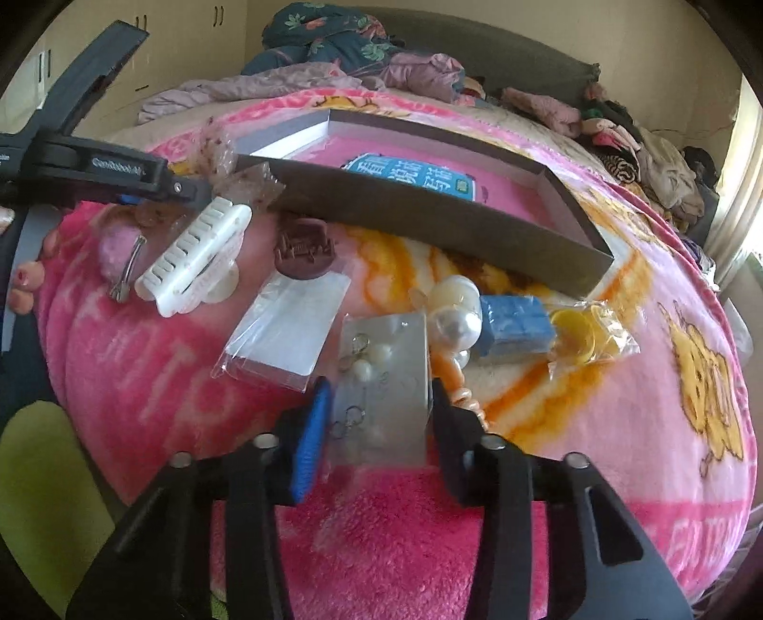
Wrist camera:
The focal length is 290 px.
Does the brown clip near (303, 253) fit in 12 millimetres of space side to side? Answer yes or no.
No

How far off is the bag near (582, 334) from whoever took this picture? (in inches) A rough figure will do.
6 inches

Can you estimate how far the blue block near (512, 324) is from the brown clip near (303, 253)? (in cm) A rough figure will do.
11 centimetres

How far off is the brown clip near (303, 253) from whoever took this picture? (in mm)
131 millimetres

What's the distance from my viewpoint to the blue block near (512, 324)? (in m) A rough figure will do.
0.14 metres

